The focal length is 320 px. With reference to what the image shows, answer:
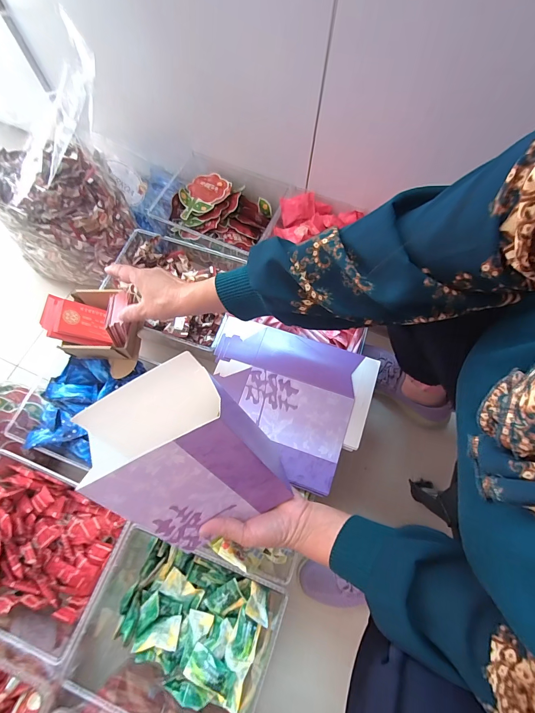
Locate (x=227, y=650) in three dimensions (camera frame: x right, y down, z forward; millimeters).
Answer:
(-59, 439, 476)

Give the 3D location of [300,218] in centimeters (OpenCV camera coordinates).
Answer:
(7.2, -29.9, 69.2)

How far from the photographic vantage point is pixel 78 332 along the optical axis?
0.518m

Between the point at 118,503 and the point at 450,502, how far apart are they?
348mm

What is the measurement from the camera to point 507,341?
0.823 feet

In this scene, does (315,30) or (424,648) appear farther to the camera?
(315,30)

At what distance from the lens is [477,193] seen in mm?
210

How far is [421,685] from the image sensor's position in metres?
0.247

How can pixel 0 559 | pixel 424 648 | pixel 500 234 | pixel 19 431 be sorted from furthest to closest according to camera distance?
pixel 19 431 → pixel 0 559 → pixel 424 648 → pixel 500 234

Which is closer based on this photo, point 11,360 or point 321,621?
point 321,621

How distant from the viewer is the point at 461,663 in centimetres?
24.2

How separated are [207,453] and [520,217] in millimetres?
286

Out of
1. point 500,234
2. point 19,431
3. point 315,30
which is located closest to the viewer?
point 500,234

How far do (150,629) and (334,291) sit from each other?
0.577 m

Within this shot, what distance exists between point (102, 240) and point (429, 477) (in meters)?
0.789

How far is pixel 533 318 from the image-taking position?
22.5 cm

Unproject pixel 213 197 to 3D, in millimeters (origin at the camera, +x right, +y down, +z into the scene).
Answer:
(-123, -360, 722)

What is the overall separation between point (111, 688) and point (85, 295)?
591mm

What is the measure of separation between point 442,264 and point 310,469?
0.352m

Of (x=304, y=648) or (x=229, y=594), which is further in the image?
(x=304, y=648)

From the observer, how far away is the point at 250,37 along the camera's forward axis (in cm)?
64.4

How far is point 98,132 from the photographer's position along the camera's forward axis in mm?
774

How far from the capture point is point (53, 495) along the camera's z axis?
0.519m
